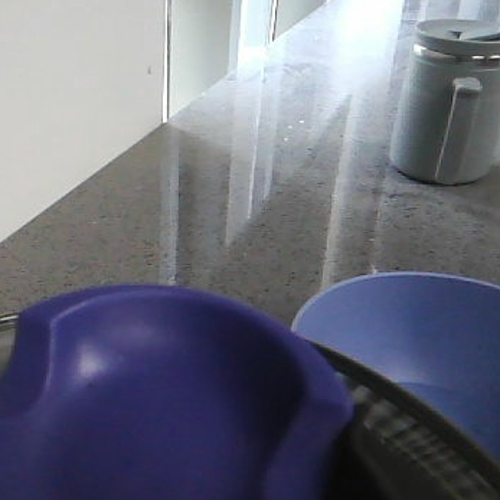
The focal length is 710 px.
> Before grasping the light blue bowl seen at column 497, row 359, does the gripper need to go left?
No.
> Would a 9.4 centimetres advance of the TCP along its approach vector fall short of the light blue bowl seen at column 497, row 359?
Yes.
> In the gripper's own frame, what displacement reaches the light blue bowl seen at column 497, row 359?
Right: 18.5 centimetres / down: 11.3 centimetres / forward: 22.4 centimetres.
